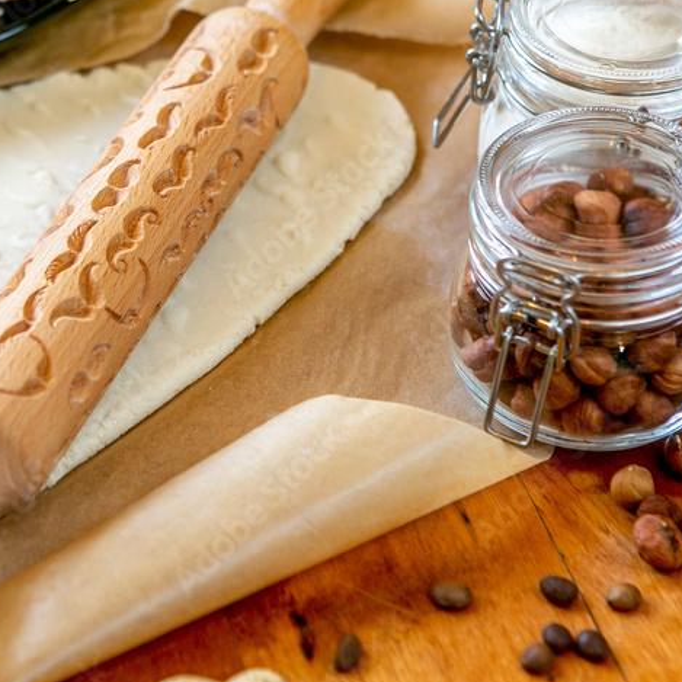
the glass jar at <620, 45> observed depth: 25.5 inches
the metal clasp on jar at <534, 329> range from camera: 23.4 inches
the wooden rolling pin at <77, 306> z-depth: 24.0 inches
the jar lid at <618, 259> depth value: 22.4 inches
